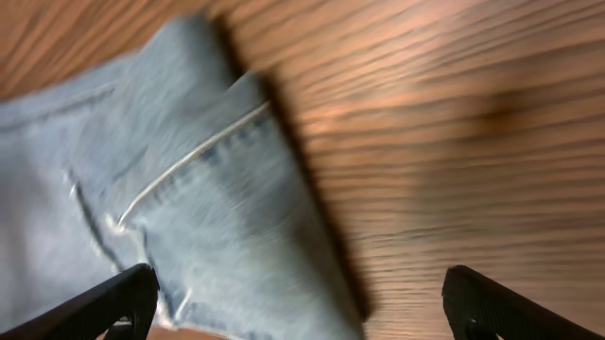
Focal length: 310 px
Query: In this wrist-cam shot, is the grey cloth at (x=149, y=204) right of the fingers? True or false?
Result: False.
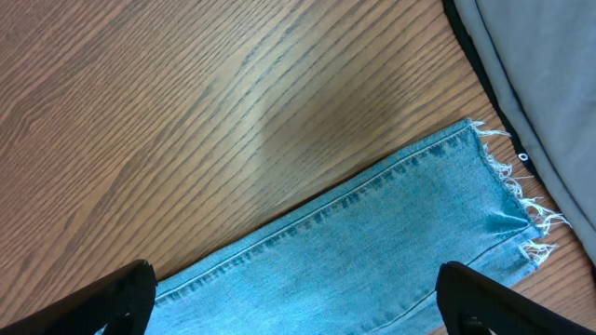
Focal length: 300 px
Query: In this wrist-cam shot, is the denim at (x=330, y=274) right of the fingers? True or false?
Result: True.
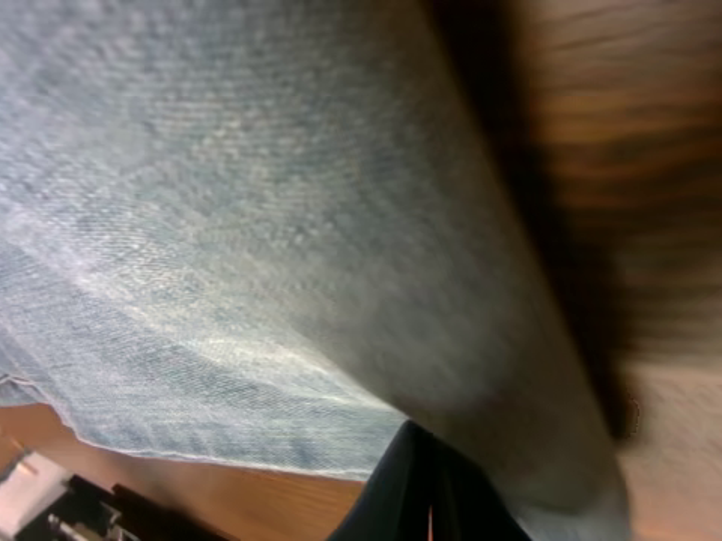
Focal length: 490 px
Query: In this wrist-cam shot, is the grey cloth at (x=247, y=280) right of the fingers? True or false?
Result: False.
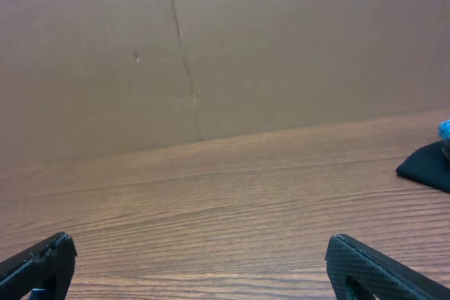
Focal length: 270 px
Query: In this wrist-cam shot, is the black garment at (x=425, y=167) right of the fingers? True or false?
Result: True.
